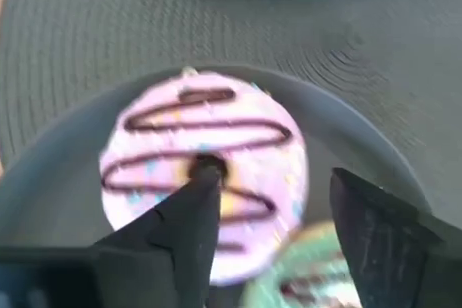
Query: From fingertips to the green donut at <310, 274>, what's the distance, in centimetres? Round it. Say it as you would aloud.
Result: three centimetres
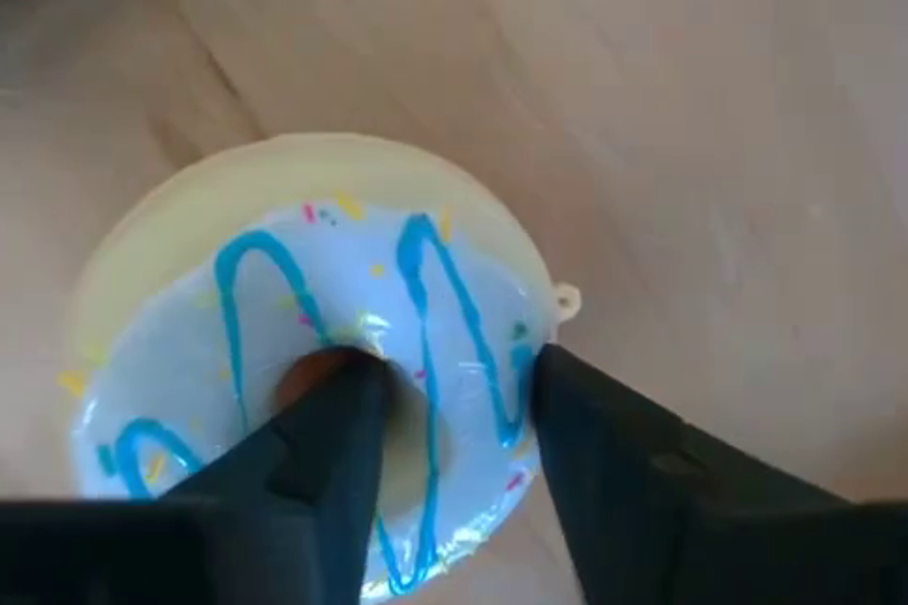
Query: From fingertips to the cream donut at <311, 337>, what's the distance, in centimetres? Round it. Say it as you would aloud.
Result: three centimetres
